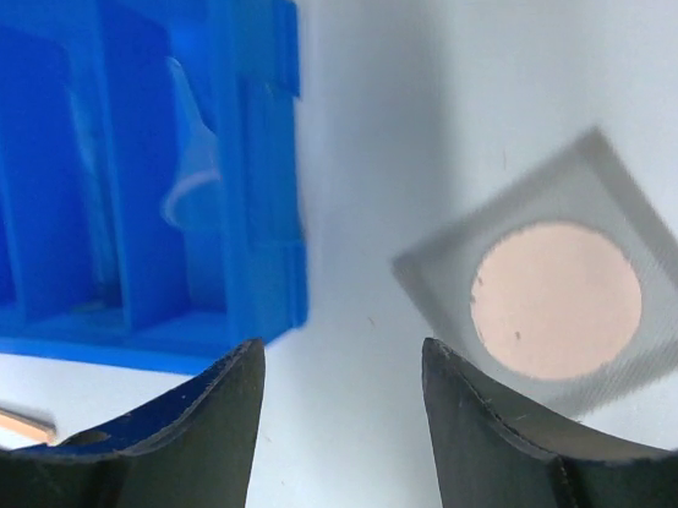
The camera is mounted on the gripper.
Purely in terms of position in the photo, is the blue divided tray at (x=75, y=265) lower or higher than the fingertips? higher
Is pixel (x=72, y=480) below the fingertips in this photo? yes
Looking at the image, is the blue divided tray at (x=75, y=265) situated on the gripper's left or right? left
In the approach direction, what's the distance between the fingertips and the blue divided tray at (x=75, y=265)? 0.14 metres
